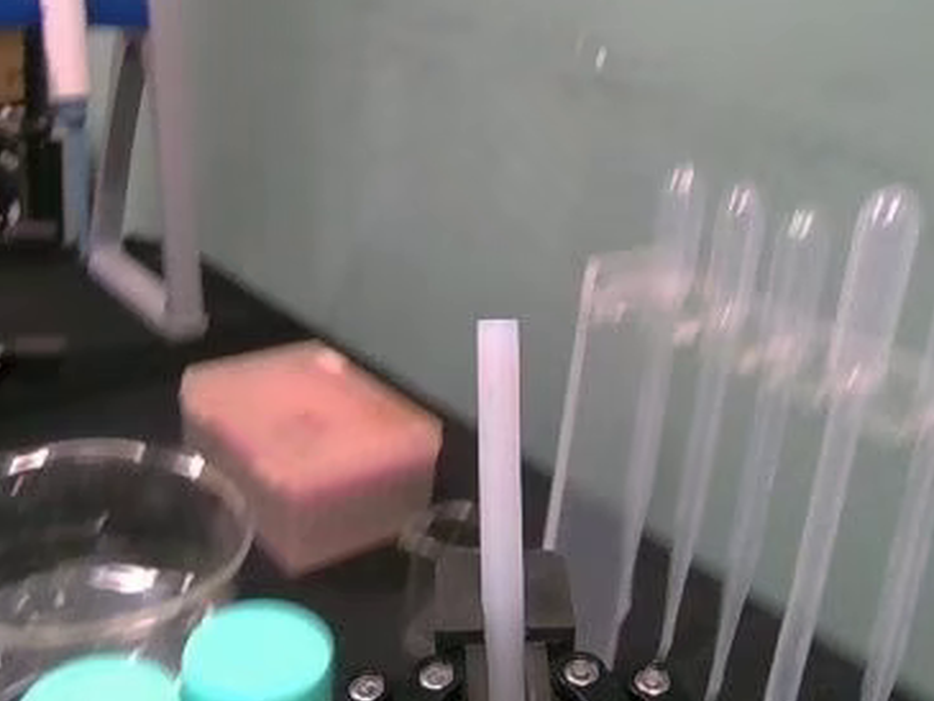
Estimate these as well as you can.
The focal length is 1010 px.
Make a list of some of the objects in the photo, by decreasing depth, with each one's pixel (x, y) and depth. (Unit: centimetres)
pink square box: [331, 461], 45.7 cm
glass beaker: [433, 530], 43.1 cm
white pipette: [681, 211], 30.4 cm
white pipette: [735, 246], 28.9 cm

